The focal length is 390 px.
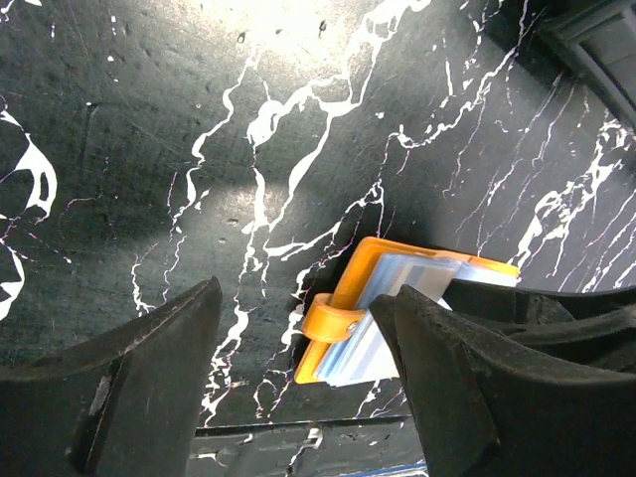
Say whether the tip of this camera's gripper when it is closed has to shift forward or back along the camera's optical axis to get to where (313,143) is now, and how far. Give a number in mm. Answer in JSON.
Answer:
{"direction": "forward", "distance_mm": 30}

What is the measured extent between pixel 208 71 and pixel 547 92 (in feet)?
0.634

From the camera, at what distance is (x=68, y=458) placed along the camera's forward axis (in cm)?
6.2

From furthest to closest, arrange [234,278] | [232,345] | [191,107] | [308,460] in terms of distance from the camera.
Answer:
1. [308,460]
2. [232,345]
3. [234,278]
4. [191,107]

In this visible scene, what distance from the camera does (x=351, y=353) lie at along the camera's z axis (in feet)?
0.760

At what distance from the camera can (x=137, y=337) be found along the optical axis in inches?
3.54

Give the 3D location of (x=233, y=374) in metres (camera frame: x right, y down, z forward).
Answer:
(-0.045, 0.077, 0.227)

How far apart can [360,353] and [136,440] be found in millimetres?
170

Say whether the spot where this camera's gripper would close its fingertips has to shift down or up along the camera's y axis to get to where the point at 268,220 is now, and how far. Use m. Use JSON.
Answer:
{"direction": "up", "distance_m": 0.029}

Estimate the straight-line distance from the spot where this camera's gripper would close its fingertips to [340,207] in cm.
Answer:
6.6

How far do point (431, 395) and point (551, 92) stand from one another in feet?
0.677

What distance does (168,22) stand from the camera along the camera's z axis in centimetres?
13.5

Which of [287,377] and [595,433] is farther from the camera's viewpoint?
[287,377]

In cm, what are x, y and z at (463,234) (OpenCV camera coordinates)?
(9.9, -0.5, 25.1)

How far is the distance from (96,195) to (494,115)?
20.3 centimetres

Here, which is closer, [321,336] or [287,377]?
[321,336]

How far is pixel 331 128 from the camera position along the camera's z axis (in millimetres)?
179

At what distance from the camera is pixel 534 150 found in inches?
9.53

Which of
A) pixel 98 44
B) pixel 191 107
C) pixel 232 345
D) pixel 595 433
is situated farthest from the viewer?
pixel 232 345

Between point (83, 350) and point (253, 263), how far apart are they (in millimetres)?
116

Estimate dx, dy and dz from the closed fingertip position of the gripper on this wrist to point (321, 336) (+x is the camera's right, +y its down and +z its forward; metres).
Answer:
(0.008, 0.033, 0.062)

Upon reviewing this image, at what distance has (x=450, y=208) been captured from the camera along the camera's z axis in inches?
9.26

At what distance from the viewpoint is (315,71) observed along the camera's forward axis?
0.537 ft

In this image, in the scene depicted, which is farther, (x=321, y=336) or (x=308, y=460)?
(x=308, y=460)

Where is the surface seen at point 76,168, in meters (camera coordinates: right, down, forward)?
(-0.088, -0.027, 0.144)

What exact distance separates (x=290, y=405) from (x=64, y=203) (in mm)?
189

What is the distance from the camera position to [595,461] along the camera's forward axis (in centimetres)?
4.9
